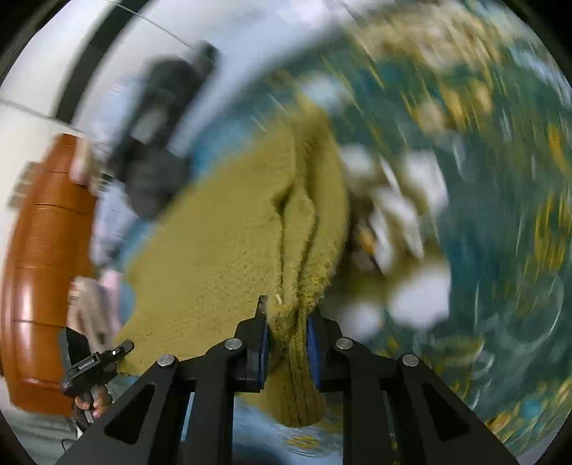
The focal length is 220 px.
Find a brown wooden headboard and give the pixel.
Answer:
[43,272]

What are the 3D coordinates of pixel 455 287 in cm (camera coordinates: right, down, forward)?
(12.4, 3.0, 12.2)

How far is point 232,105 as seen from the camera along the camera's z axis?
0.32 metres

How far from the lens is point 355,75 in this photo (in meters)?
0.21

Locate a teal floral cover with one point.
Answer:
(493, 215)

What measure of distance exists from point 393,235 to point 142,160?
18.79 inches

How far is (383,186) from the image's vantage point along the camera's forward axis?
0.561 ft

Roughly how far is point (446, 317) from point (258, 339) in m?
0.13

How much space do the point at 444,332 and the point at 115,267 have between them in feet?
2.80

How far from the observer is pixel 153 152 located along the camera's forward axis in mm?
361

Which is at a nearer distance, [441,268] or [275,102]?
[441,268]

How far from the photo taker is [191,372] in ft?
0.22

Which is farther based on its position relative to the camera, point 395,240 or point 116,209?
point 116,209

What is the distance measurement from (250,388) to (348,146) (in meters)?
0.21

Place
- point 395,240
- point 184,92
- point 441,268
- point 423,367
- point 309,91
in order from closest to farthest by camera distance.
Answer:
point 423,367
point 441,268
point 395,240
point 309,91
point 184,92

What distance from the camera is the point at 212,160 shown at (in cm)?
34.0

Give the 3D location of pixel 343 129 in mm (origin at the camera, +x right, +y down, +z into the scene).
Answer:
(62, -124, 205)

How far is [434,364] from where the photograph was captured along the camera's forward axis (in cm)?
11.7

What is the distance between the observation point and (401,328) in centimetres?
14.0
